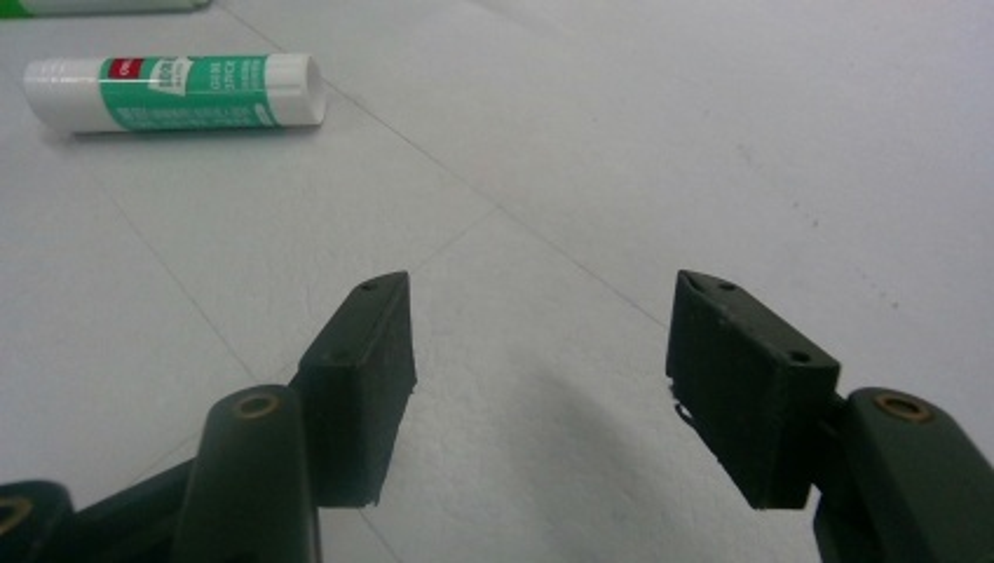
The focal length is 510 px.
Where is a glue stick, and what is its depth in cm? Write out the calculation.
Pixel: (151, 92)
Edge pixels: (173, 56), (175, 127)
Apparent size = sqrt((175 - 173)**2 + (127 - 56)**2) = 71 px
Physical size ~ 2.4 cm
Distance = focal length * physical size / apparent size = 510 * 2.4 / 71 = 17.2 cm
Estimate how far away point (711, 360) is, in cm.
8.6
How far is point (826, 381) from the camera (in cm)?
6.8
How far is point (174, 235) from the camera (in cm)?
16.5
